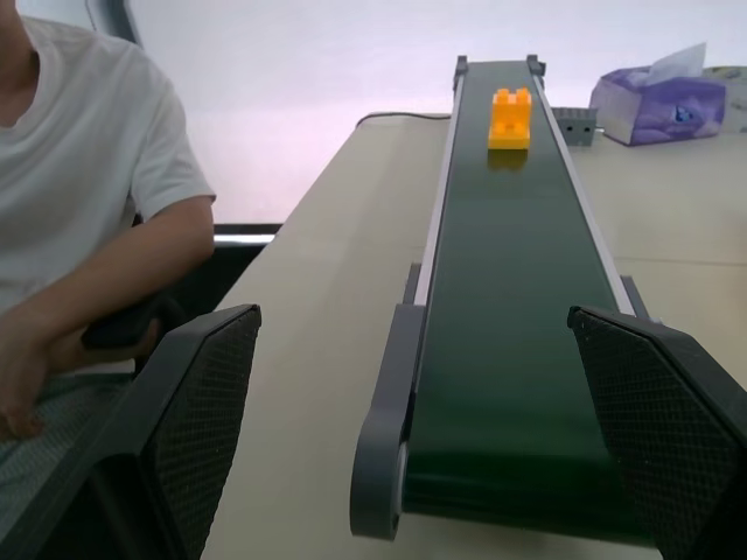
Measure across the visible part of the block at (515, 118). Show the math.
True span ~ 3.0 cm
Opposite edges: (491, 118), (530, 118)
Apparent span = 530 - 491 = 39 px
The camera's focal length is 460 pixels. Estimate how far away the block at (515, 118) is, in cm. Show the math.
Distance from the camera = focal length * true span / apparent span = 460 * 3.0 / 39 = 35.4 cm
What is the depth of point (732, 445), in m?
0.058
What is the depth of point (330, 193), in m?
0.499
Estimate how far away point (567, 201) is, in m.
0.279
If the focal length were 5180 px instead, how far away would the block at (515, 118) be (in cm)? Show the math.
Distance from the camera = focal length * true span / apparent span = 5180 * 3.0 / 39 = 398.5 cm
